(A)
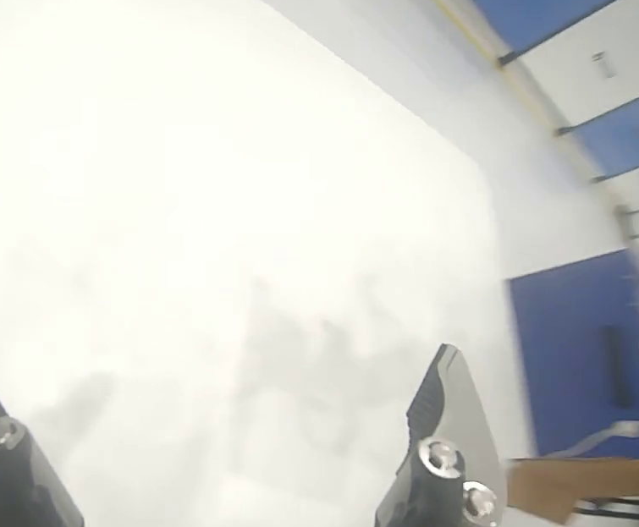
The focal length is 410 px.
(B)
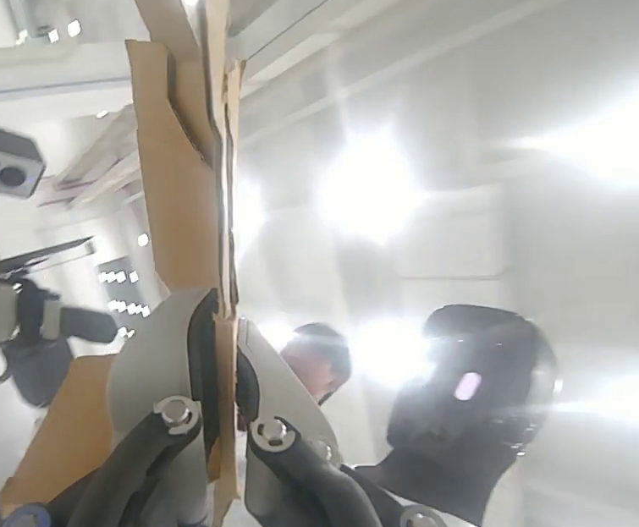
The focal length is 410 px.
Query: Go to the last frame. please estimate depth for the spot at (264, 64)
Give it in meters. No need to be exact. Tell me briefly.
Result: It's about 5.83 m away.
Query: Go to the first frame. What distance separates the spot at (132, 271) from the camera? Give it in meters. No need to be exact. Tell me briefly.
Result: It's about 0.28 m away.
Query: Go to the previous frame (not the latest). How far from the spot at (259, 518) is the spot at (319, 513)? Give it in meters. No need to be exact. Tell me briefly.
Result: 0.07 m
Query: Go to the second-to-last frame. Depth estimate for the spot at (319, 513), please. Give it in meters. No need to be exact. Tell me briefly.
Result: 0.35 m, roughly.
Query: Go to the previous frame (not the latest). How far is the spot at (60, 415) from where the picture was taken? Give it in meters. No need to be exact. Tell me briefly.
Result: I'd say 0.21 m.
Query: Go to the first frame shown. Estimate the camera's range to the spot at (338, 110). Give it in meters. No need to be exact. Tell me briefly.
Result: The camera is 0.58 m from the spot at (338, 110).
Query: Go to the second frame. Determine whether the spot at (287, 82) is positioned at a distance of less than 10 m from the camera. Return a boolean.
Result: true
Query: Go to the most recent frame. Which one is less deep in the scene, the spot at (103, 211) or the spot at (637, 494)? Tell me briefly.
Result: Should be the spot at (637, 494).
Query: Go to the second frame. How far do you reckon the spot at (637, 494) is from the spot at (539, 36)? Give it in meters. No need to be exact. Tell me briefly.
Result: 4.49 m
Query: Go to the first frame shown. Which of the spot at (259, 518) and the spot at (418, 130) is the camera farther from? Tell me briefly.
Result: The spot at (418, 130), I'd say.
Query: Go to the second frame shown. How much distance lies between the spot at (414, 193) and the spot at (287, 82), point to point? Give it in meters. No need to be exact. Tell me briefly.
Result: I get 2.50 m.
